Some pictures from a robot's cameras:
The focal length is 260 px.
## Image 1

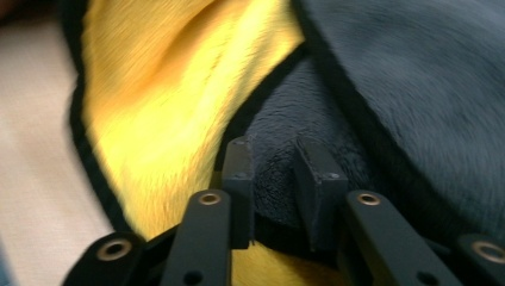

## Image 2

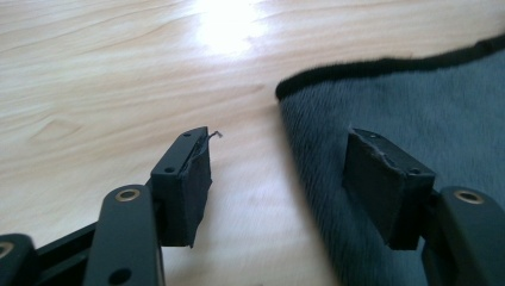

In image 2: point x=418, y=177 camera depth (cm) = 6.5
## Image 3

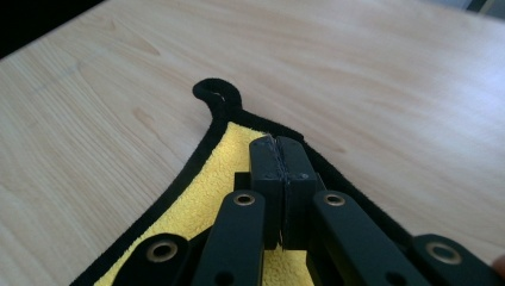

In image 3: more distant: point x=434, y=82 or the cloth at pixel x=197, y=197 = point x=434, y=82
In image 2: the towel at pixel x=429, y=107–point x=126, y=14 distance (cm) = 18.3
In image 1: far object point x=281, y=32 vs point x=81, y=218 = point x=281, y=32
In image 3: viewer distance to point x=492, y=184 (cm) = 14.5
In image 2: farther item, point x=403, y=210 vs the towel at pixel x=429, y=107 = towel at pixel x=429, y=107
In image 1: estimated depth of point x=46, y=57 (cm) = 16.1
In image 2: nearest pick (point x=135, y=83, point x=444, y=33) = point x=135, y=83
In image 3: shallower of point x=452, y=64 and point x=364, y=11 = point x=452, y=64
